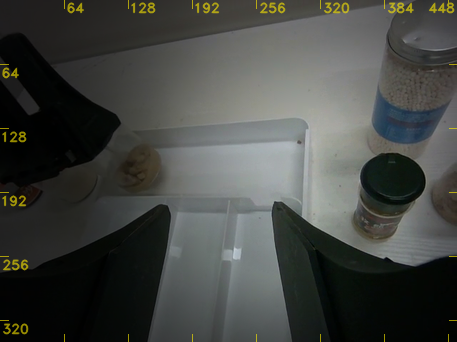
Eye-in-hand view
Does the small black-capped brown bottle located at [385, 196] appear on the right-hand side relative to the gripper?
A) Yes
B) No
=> A) Yes
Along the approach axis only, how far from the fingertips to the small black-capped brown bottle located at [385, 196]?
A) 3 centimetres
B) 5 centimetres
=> A) 3 centimetres
